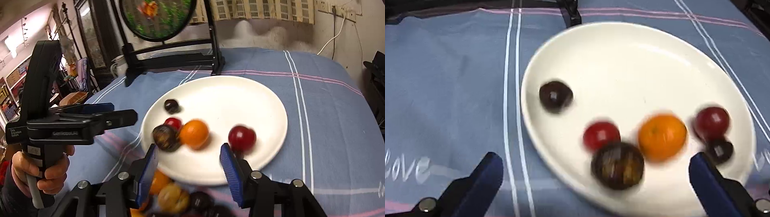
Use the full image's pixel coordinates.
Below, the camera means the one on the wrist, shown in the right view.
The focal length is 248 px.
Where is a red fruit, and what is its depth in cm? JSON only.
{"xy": [601, 136], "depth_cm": 19.9}
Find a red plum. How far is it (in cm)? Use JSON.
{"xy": [713, 122], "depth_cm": 22.3}
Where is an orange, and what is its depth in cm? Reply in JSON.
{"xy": [662, 137], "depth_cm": 20.4}
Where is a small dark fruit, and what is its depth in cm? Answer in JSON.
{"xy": [720, 150], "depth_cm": 21.0}
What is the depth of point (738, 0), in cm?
114.5
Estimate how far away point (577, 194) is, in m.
0.189
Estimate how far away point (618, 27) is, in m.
0.321
